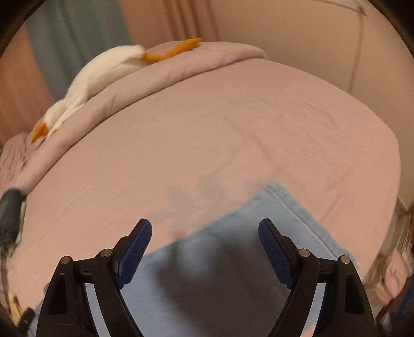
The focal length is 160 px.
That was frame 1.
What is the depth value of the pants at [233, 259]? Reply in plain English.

14.7 centimeters.

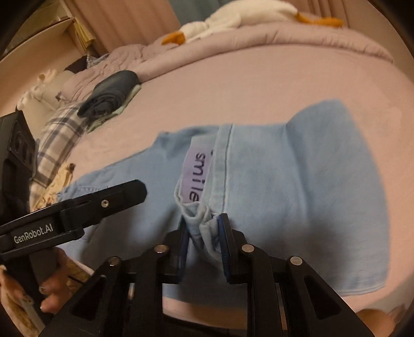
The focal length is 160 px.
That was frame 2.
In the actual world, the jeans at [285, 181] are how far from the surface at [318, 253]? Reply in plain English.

I'd say 6.6 centimeters.

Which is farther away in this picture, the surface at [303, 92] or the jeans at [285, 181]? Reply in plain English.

the surface at [303, 92]

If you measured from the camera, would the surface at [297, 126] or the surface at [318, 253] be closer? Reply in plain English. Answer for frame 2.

The surface at [318, 253].

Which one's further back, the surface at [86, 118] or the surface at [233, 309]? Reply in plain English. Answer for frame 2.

The surface at [86, 118] is further.

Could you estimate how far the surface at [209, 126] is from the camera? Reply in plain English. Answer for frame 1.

About 28.2 centimeters from the camera.

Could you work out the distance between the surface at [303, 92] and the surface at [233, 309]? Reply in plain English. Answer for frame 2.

30.5 centimeters

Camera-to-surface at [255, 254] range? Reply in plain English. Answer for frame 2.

It's 7.2 centimeters away.

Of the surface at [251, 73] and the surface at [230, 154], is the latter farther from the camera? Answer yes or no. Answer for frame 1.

No.

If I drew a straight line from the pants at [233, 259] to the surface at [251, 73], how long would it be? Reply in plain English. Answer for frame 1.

Around 50.7 centimeters, point to point.

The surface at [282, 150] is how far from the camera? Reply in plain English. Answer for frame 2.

Somewhere near 12.9 centimeters.

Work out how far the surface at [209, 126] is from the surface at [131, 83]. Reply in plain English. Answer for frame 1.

Roughly 37.7 centimeters in a straight line.

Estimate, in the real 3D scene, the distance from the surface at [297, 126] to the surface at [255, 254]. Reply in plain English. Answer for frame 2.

About 11.6 centimeters.

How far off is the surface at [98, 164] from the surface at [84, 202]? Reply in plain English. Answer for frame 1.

It's about 9.6 centimeters.

